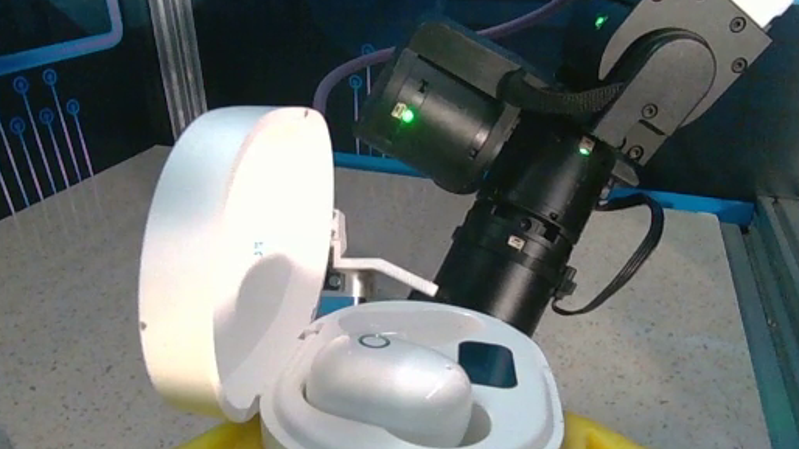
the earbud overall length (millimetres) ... 20
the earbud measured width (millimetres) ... 11
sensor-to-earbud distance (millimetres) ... 70
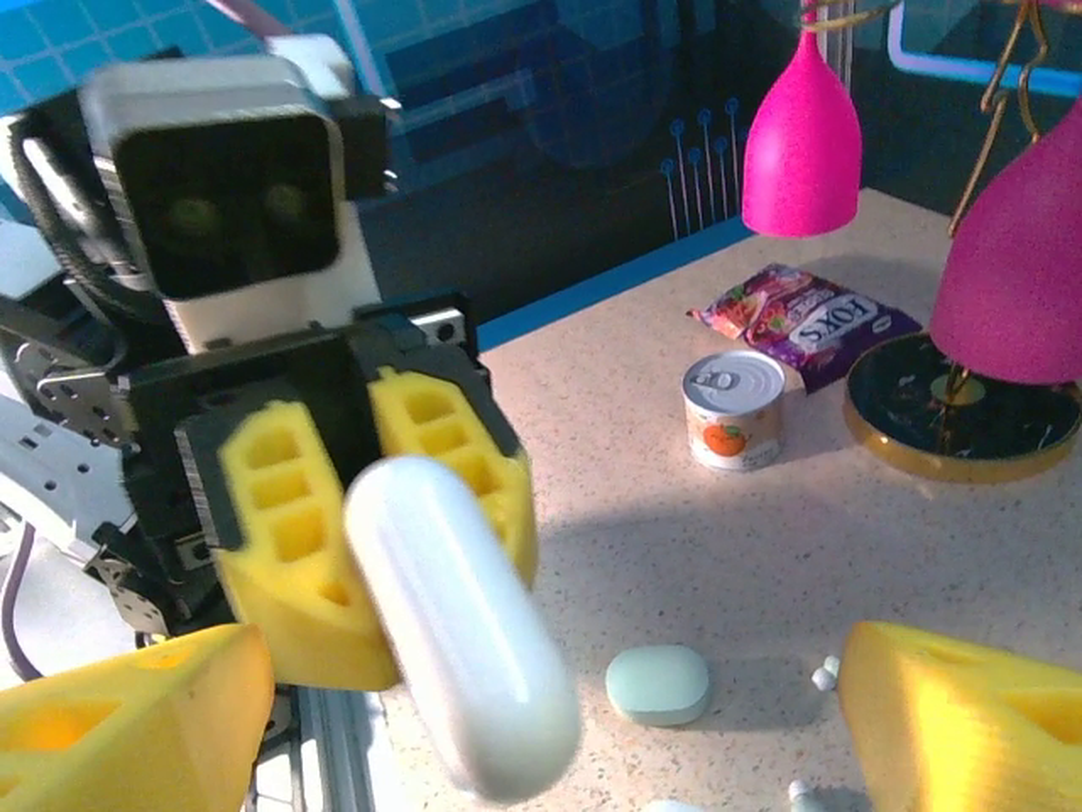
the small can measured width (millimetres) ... 68
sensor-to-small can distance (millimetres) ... 494
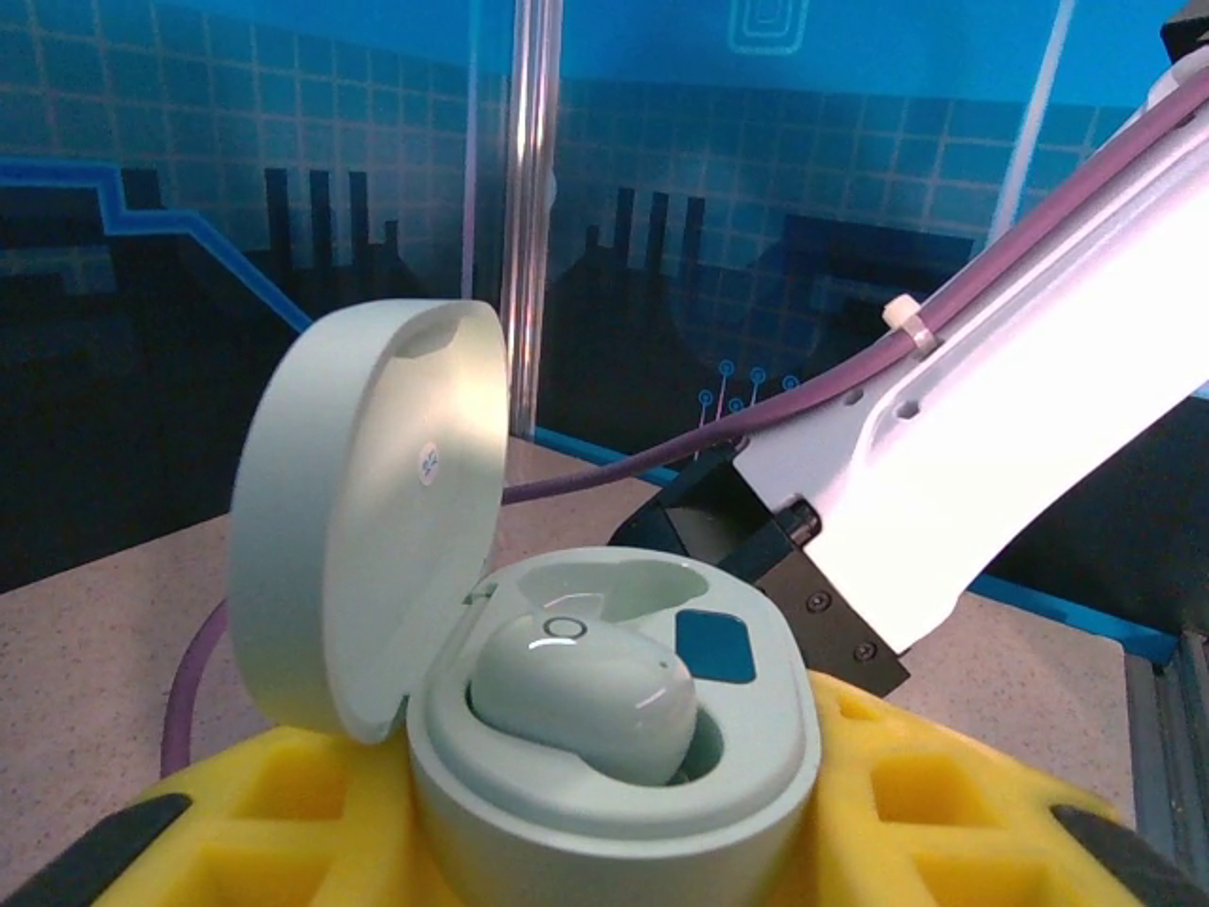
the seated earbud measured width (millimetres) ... 11
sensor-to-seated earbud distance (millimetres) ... 62
